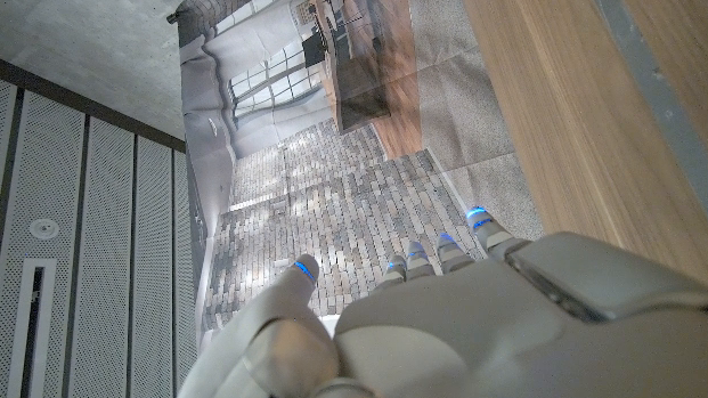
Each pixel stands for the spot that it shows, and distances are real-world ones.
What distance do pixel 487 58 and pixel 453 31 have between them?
0.120m

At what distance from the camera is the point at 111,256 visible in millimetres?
1101

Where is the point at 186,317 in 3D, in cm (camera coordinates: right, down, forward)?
(-89.6, 58.4, 131.4)

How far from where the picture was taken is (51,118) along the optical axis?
3.484 ft

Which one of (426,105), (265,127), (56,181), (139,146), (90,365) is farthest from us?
(139,146)

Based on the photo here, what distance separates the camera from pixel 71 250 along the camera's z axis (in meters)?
0.992

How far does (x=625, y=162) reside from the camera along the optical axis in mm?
204

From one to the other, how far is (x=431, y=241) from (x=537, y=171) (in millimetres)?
197

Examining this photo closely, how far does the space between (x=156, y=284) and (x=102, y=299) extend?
0.215 metres

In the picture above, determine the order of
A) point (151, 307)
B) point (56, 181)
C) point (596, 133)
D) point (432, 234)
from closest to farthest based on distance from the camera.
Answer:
point (596, 133)
point (432, 234)
point (56, 181)
point (151, 307)

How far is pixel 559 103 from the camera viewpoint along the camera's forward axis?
10.85 inches

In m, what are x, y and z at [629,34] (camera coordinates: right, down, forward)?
(0.184, -0.100, 0.176)

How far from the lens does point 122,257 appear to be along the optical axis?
114.0 centimetres

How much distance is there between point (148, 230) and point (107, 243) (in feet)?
0.581

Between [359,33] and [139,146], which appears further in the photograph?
[139,146]

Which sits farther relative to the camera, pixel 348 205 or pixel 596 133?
pixel 348 205

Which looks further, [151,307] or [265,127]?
[151,307]

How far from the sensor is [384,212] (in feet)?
1.716

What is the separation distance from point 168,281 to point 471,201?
1.487 m

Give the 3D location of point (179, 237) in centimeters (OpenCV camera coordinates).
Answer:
(-98.2, 20.3, 140.7)

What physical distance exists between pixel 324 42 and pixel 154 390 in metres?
1.504

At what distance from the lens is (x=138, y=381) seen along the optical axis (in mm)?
1065

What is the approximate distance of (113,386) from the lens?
38.82 inches
